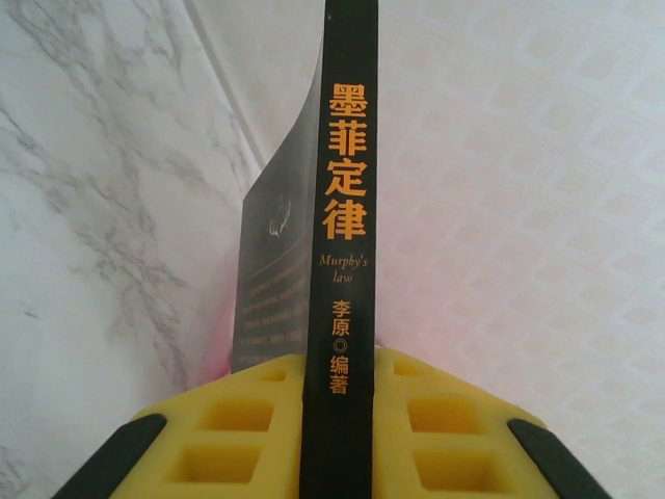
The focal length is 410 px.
Q1. Is the thin black book at (339,208) at less than 11 centimetres from the camera? Return a boolean.
A1. True

Q2. What depth does the camera see the white marble table at (94,208) at (centimeters)? Tell me briefly.
A2. Maybe 27.7 centimetres.

Q3. Length of the straight line joining the thin black book at (339,208) and the pale wall at (540,208) (centimeters)? Tell me briefly.
A3. About 37.8 centimetres apart.

Q4. please estimate depth for the pale wall at (540,208)
Give it in centimeters. Answer in a sentence.
A4. Its depth is about 39.6 centimetres.

Q5. How much distance lies between point (481,115) and the white marble table at (94,208), point to point (centimeters)? Answer in a sentence.
A5. I get 33.7 centimetres.

